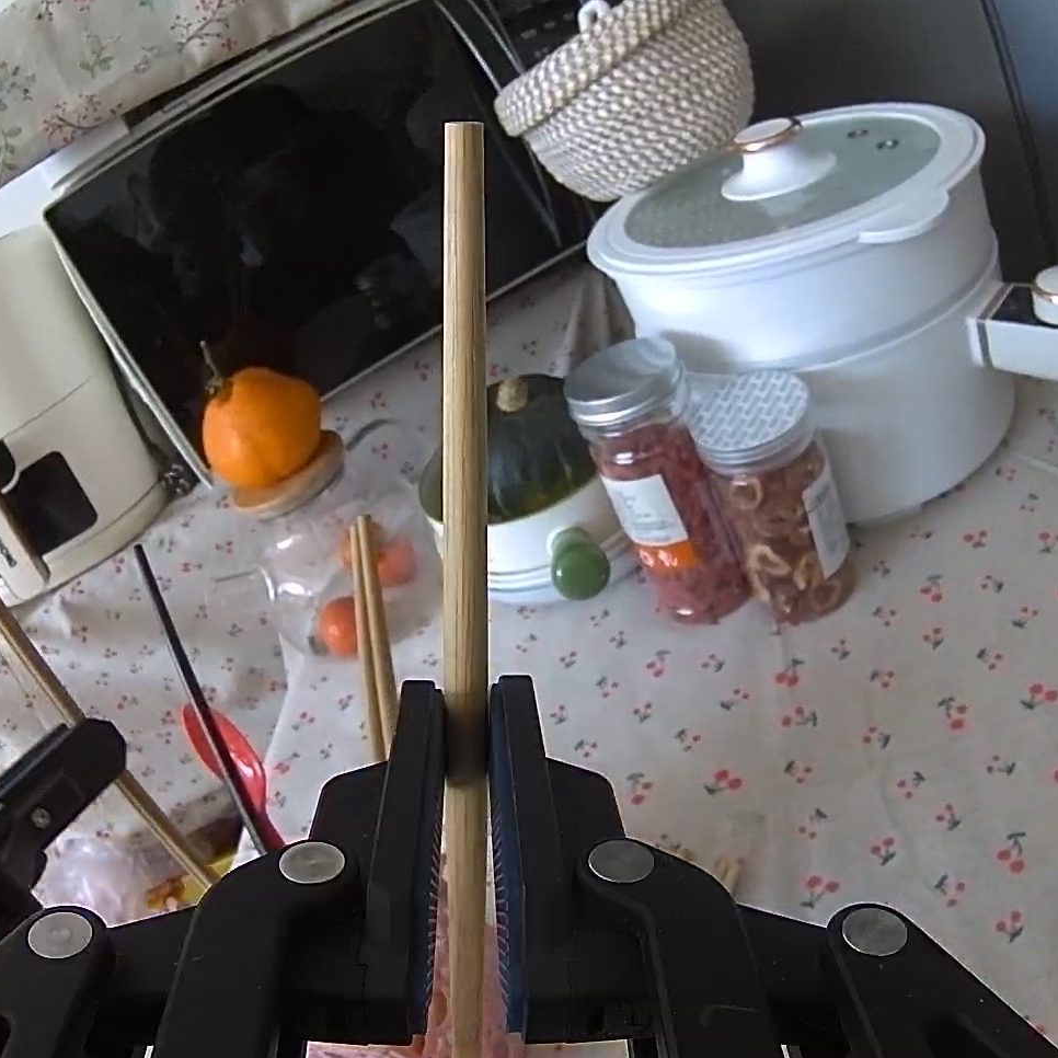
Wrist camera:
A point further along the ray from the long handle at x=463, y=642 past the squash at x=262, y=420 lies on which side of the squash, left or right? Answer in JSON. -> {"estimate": "left"}
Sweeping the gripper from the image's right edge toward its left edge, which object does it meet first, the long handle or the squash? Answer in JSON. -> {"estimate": "the long handle"}
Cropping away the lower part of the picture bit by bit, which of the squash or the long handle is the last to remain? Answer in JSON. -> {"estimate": "the squash"}
